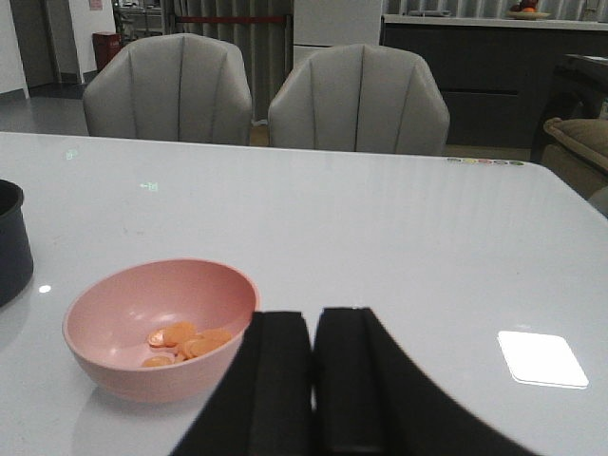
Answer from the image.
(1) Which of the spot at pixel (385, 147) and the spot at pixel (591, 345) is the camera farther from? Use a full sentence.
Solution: From the camera's viewpoint, the farther of the spot at pixel (385, 147) and the spot at pixel (591, 345) is the spot at pixel (385, 147).
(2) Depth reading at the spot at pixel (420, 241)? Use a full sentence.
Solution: The camera is separated from the spot at pixel (420, 241) by 56.9 centimetres.
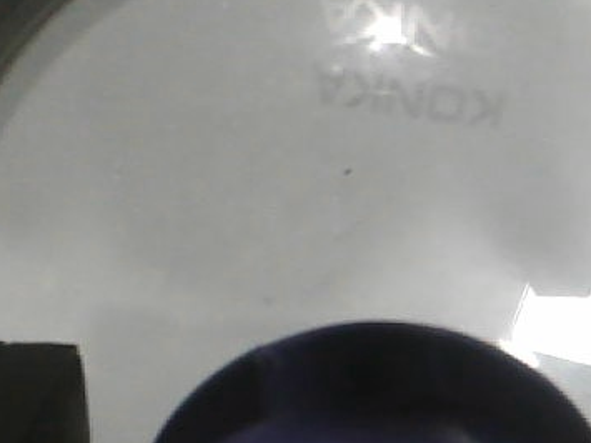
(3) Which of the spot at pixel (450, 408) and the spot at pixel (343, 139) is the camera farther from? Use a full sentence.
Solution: From the camera's viewpoint, the farther of the spot at pixel (450, 408) and the spot at pixel (343, 139) is the spot at pixel (343, 139).
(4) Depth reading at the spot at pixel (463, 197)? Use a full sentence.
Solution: The camera is separated from the spot at pixel (463, 197) by 14.9 centimetres.
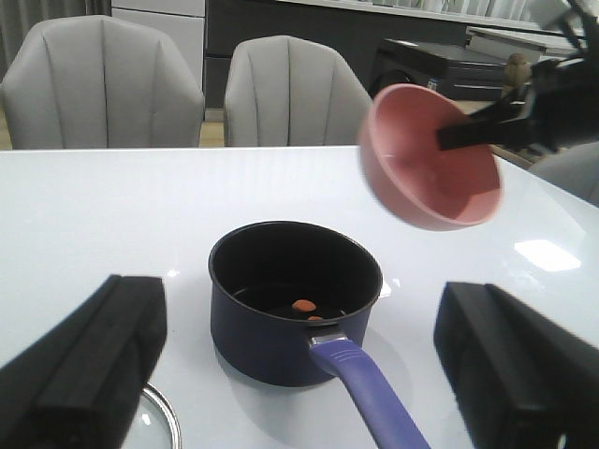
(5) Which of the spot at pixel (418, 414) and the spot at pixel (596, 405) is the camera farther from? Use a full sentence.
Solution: From the camera's viewpoint, the farther of the spot at pixel (418, 414) and the spot at pixel (596, 405) is the spot at pixel (418, 414).
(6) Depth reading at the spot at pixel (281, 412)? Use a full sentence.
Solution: The camera is separated from the spot at pixel (281, 412) by 39.7 centimetres.
